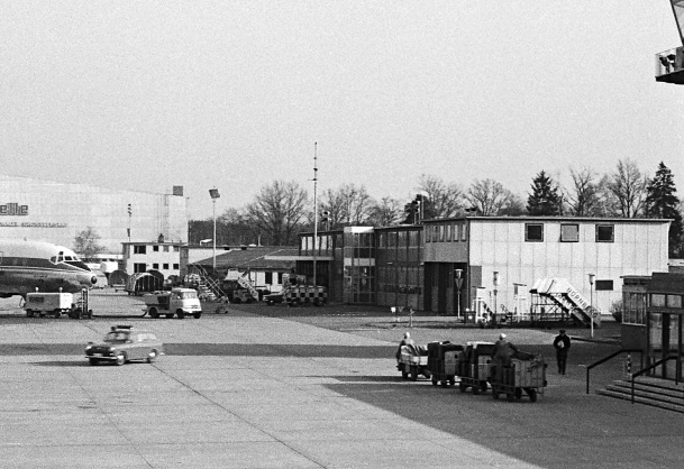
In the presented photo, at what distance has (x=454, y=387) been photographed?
48962 millimetres

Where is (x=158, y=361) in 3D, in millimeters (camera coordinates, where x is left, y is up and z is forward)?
(8001, -5572, 57037)

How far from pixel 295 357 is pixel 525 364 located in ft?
61.0

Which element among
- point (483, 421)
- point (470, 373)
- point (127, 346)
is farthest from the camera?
point (127, 346)

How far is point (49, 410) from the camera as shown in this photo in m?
39.2

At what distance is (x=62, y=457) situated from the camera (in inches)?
1194

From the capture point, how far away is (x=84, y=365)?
54683 mm

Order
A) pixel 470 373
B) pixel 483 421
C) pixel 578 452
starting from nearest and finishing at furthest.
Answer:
1. pixel 578 452
2. pixel 483 421
3. pixel 470 373

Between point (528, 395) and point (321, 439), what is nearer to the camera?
point (321, 439)

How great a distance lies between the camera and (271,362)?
57.7 meters

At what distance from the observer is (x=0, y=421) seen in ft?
119

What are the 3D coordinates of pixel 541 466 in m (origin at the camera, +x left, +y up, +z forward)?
(-4.58, -5.33, 30.41)

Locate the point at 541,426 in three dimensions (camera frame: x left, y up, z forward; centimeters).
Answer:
(-571, -552, 3794)

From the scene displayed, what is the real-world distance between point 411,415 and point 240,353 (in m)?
23.3

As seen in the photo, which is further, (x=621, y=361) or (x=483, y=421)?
(x=621, y=361)

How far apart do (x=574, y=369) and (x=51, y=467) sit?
33429 millimetres

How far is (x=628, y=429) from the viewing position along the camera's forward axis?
37.9 metres

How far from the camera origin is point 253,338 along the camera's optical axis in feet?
239

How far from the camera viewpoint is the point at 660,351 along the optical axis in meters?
49.2

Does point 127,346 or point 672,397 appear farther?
point 127,346

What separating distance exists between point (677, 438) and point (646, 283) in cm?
1645

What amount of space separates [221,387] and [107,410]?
300 inches

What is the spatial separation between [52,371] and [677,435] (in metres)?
25.2
